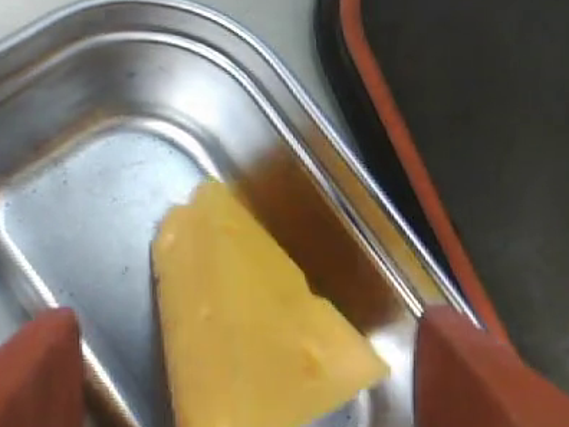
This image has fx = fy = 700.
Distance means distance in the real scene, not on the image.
Q: Next, the distance between the spot at (528, 230) and the spot at (95, 95). Answer in a sentence.
A: The real-world distance between the spot at (528, 230) and the spot at (95, 95) is approximately 14.4 cm.
Q: Based on this photo, what's the distance between the spot at (418, 191) and the spot at (85, 65)? Answer in a sentence.
A: In the real scene, the spot at (418, 191) and the spot at (85, 65) are separated by 10.2 cm, point to point.
Q: How far is the spot at (358, 72) from the spot at (387, 400)? Answer in a sentence.
A: Going straight from the spot at (358, 72) to the spot at (387, 400) covers 9.8 cm.
Q: As seen in the photo, which lies farther from the camera: the spot at (85, 65) or the spot at (358, 72)? Answer in a sentence.
A: Comparing how far the spot at (85, 65) and the spot at (358, 72) are from the camera, the farther is the spot at (358, 72).
Q: Please tell me the depth of the spot at (86, 214) as seen from the camera. Answer in a sentence.
A: By my estimate, the spot at (86, 214) is 20.4 cm from the camera.
Q: Would the spot at (418, 191) be more than 15 cm from the camera in this shot?
A: Yep
Q: checking depth order, the spot at (528, 230) or the spot at (95, 95) nearer the camera? Answer in a sentence.
A: Checking the spot at (528, 230) against the spot at (95, 95), the one with less depth is the spot at (95, 95).
